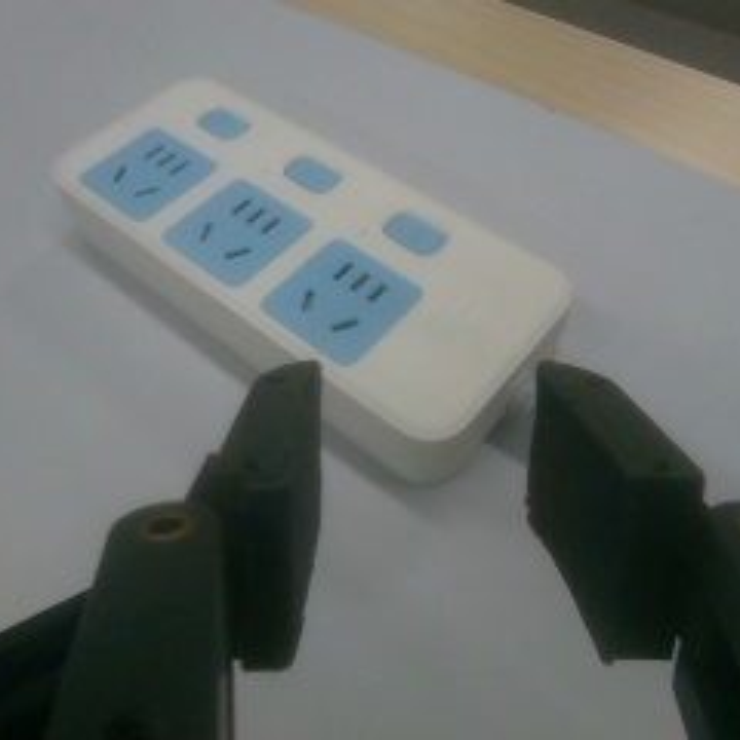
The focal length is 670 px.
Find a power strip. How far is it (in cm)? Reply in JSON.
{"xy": [328, 269], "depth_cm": 19.5}
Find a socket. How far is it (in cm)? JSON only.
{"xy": [242, 229], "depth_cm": 20.4}
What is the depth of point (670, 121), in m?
0.31
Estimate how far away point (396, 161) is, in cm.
26.5
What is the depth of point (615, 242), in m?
0.24
